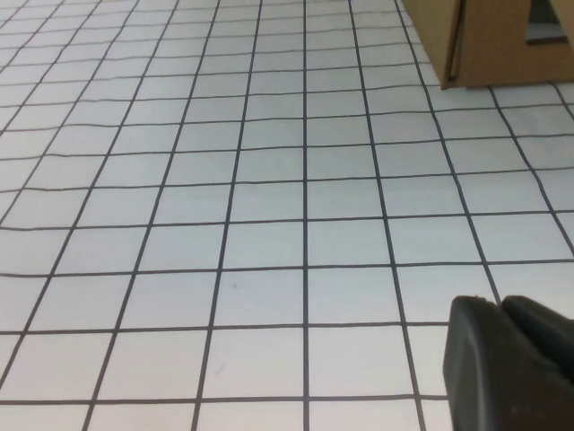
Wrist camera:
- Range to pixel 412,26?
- ~20.6 in
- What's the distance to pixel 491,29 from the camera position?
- ~15.2 in
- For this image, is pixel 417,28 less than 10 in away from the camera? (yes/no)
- no
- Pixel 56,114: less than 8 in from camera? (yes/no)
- no
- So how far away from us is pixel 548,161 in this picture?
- ~13.9 in
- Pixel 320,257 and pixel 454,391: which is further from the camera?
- pixel 320,257
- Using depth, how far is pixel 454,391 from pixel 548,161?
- ~11.3 in
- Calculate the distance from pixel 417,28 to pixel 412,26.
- ~0.7 in
